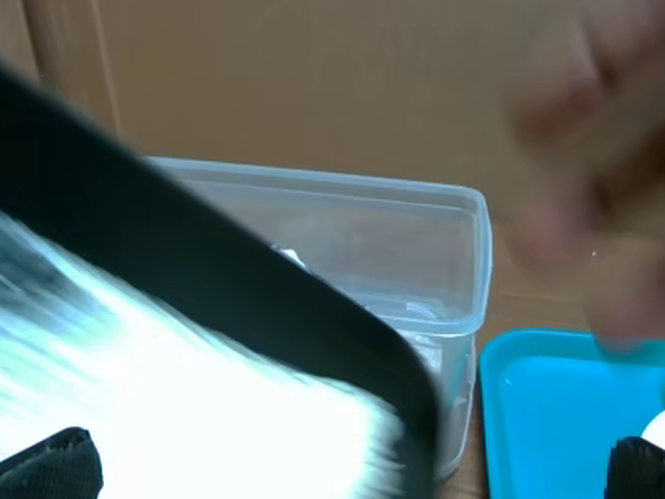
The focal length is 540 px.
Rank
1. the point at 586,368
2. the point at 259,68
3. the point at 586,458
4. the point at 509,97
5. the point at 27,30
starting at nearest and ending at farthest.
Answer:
the point at 586,458, the point at 586,368, the point at 509,97, the point at 259,68, the point at 27,30

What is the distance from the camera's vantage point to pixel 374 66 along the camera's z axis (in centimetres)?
57.7

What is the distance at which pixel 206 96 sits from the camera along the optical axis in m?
0.644

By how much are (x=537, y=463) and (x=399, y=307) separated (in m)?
0.171

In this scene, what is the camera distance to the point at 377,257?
443 millimetres

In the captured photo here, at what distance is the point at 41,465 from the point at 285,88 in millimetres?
575

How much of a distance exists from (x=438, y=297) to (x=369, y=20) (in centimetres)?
30.4

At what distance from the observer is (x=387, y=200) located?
411mm

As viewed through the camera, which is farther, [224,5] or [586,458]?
[224,5]

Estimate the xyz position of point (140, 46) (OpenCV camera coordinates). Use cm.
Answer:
(-22.3, -23.6, 64.0)

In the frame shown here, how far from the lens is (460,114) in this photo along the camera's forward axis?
1.882 ft

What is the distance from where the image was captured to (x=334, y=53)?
1.910 feet

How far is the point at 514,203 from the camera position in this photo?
0.598 m

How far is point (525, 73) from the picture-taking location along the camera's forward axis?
53.8cm

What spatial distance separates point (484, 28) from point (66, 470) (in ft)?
1.798

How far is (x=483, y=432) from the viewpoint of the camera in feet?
1.051

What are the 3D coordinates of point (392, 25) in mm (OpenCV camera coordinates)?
(62, -229, 553)

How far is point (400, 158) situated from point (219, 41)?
24.1cm

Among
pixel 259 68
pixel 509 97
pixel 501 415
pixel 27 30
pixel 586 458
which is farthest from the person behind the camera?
pixel 27 30

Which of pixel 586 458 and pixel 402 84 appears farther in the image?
pixel 402 84

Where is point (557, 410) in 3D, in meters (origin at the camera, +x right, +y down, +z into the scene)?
(0.145, 0.104, 0.333)

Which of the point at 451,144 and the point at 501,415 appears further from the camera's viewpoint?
the point at 451,144

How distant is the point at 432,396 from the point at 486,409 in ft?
0.287
